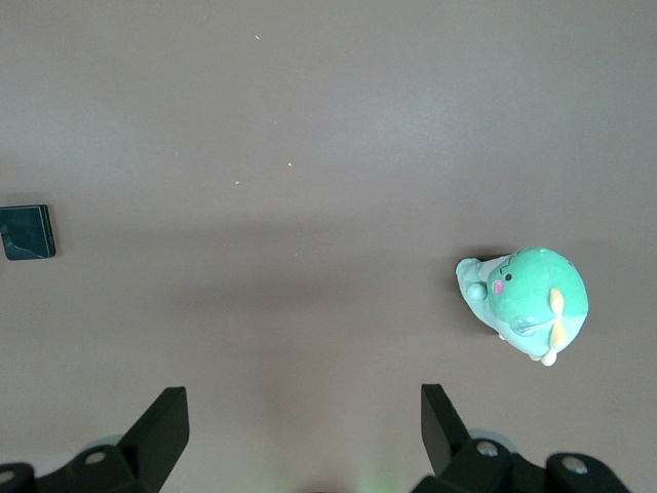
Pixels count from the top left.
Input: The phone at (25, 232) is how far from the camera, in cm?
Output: Roughly 61.1 cm.
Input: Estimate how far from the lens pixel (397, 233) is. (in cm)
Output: It's about 58.6 cm away.
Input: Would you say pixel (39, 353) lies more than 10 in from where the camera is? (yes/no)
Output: yes
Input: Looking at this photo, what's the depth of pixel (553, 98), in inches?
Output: 21.0 in.
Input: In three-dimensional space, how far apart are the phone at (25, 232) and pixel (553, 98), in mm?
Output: It's about 801 mm.
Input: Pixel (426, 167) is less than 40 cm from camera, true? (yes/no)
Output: no
